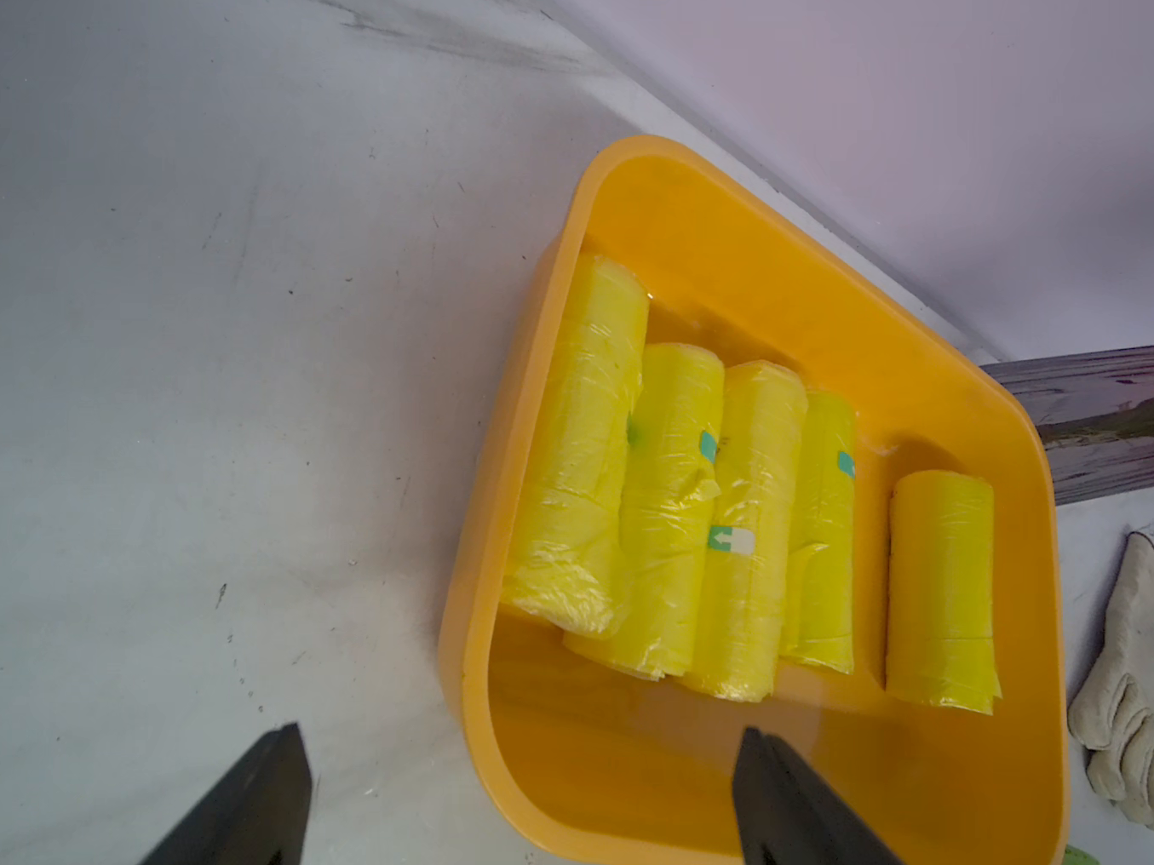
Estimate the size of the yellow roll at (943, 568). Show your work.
Real size ≈ 12.6 cm
Opposite edges: (943, 471), (943, 705)
Size in pixels = 705 - 471 = 234 px
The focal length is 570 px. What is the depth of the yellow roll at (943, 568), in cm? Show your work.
Distance from the camera = focal length · real size / size in pixels = 570 · 12.6 / 234 = 30.7 cm
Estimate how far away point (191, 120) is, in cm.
21.4
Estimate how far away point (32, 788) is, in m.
0.164
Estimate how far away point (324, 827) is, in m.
0.196
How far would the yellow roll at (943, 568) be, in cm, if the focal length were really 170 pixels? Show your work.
Distance from the camera = focal length · real size / size in pixels = 170 · 12.6 / 234 = 9.2 cm
